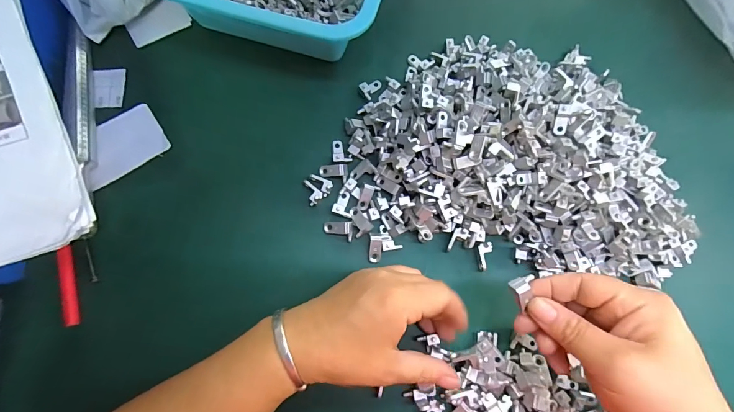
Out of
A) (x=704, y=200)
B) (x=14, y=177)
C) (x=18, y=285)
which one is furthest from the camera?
(x=704, y=200)

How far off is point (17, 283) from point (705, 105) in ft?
2.14

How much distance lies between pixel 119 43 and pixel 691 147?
0.57m

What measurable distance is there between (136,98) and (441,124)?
27.2 centimetres

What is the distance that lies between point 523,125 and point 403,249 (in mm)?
141

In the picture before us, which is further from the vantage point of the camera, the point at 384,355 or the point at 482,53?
the point at 482,53

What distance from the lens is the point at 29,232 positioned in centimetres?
19.5

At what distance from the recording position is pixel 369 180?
0.31 m

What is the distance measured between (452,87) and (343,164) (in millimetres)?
117

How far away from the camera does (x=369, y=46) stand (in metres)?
0.34

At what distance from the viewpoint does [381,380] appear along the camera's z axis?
0.22 metres

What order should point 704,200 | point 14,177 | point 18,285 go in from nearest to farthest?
point 14,177 → point 18,285 → point 704,200

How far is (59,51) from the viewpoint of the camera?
29.5cm

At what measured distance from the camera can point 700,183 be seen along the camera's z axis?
0.36m

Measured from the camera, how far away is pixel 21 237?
0.639 ft

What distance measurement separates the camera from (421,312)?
224 mm

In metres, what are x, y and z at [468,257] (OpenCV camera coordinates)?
(0.088, 0.044, 0.301)

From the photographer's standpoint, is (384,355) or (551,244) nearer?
(384,355)

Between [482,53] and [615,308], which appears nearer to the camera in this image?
[615,308]

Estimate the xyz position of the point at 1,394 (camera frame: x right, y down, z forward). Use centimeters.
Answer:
(-26.8, 13.8, 25.5)

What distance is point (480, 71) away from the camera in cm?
30.8

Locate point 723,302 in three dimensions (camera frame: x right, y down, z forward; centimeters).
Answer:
(34.1, 9.3, 33.3)

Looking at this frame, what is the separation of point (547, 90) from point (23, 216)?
390 mm
